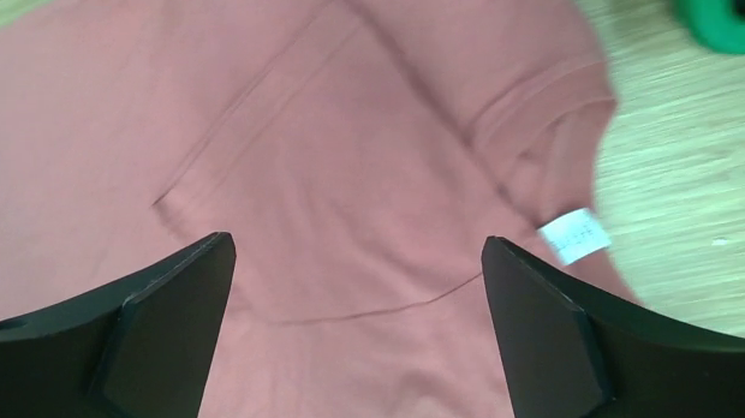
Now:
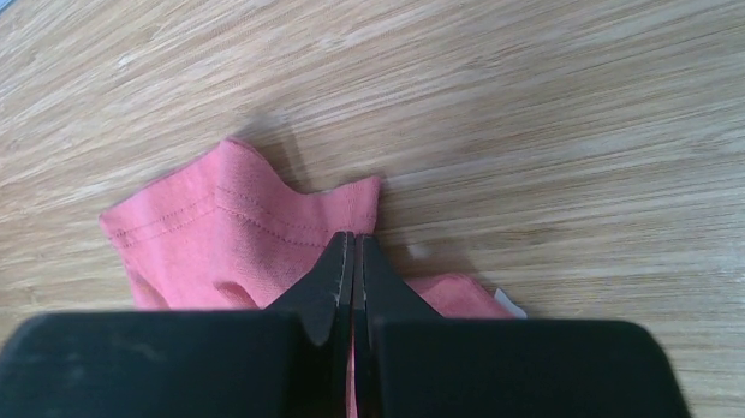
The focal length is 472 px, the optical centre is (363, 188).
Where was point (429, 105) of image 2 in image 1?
out of view
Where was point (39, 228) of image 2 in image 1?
out of view
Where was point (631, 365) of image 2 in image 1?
on the gripper
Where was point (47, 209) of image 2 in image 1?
out of view
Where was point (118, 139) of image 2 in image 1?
out of view
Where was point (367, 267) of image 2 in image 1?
on the gripper
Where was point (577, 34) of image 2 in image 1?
out of view
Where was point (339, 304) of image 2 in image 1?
on the gripper
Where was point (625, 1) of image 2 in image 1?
out of view
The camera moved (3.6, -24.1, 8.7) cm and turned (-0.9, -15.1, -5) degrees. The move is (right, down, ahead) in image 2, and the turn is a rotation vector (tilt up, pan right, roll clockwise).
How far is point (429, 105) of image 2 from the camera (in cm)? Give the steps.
Same point in image 1: out of view, so can't triangulate
Depth: about 14.5 cm
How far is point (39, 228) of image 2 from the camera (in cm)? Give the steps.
Same point in image 1: out of view, so can't triangulate
Depth: about 28.4 cm
